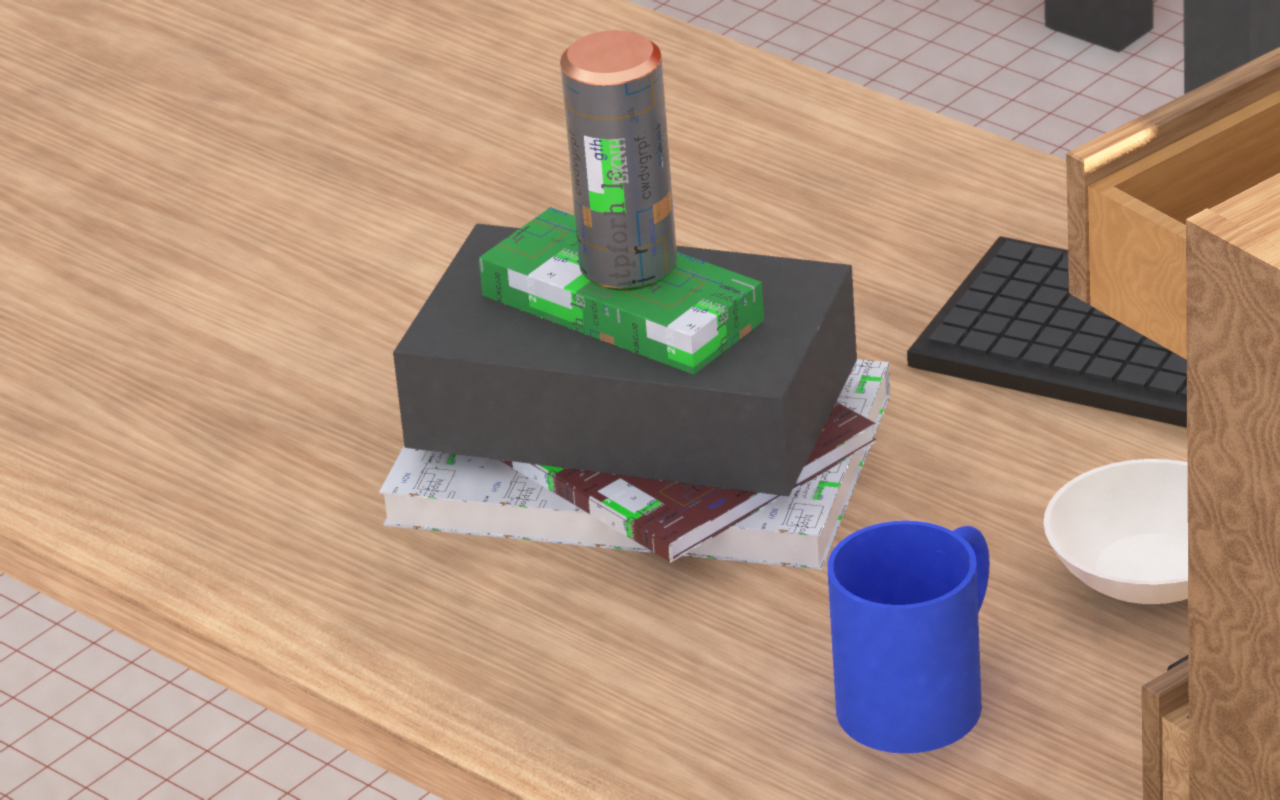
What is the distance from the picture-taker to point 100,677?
3825mm

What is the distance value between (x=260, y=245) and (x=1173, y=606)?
0.654m

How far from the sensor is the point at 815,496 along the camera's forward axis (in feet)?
7.997

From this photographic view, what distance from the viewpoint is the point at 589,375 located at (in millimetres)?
2414

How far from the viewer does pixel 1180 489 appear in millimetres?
2420

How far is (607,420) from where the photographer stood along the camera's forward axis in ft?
7.962

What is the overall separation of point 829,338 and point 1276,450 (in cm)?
51.3

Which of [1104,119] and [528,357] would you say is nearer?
[528,357]

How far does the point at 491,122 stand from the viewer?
2.836 m

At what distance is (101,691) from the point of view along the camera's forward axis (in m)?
3.808

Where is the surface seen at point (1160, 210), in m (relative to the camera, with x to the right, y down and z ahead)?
(0.237, -0.086, 2.075)

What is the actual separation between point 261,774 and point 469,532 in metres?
1.270

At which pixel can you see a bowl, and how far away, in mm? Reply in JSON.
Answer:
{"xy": [1125, 529], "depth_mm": 2420}

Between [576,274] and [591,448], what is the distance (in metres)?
0.094

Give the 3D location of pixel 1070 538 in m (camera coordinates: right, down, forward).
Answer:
(0.227, 0.073, 2.400)

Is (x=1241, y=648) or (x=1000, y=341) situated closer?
(x=1241, y=648)

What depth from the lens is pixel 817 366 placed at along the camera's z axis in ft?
8.010

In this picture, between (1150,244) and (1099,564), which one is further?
(1099,564)
